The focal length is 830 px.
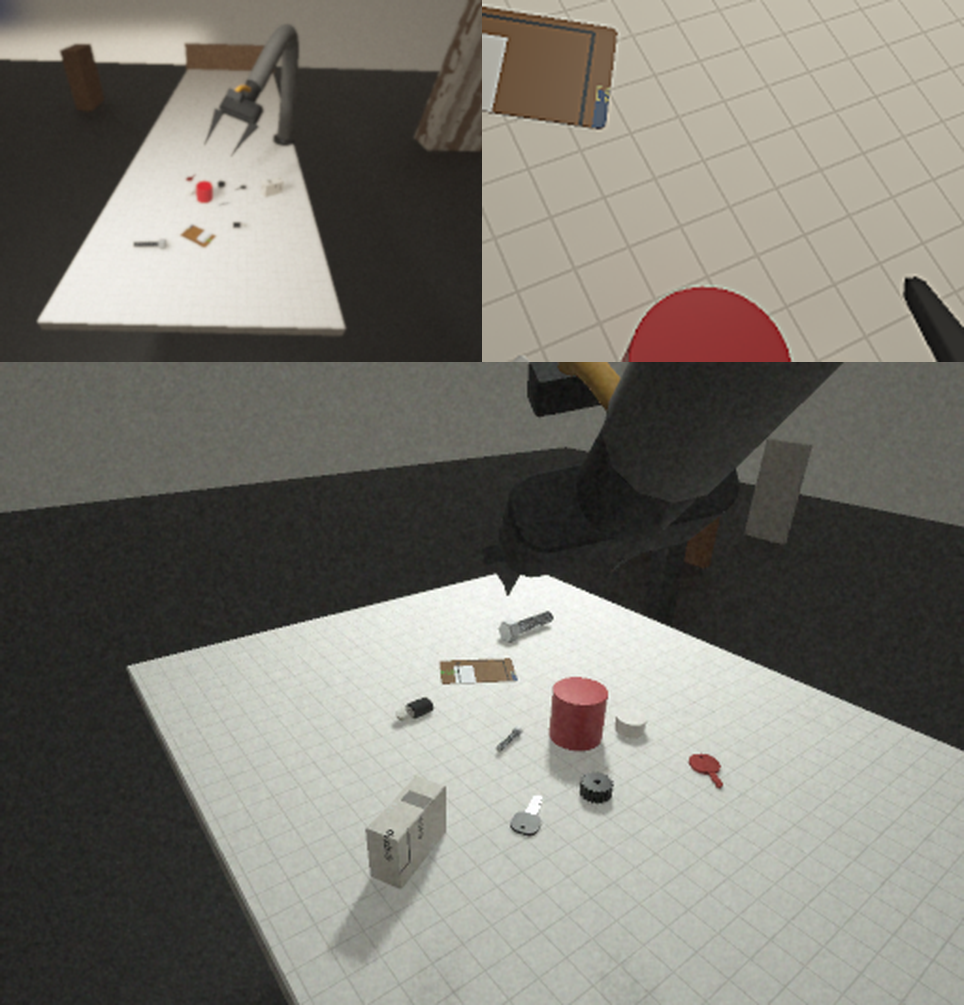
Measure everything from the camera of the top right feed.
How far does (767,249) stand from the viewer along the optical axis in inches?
13.36

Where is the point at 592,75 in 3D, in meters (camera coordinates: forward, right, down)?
(0.357, -0.057, -0.046)

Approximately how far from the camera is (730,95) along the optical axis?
37.1cm

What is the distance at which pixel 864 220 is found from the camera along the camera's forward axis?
35.7cm

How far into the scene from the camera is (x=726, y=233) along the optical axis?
1.110 feet

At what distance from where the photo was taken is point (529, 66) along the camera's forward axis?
35.2 cm

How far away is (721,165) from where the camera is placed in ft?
1.157

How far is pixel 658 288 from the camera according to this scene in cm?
32.0

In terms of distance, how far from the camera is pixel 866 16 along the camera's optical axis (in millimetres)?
412

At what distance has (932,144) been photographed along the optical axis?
0.384 metres
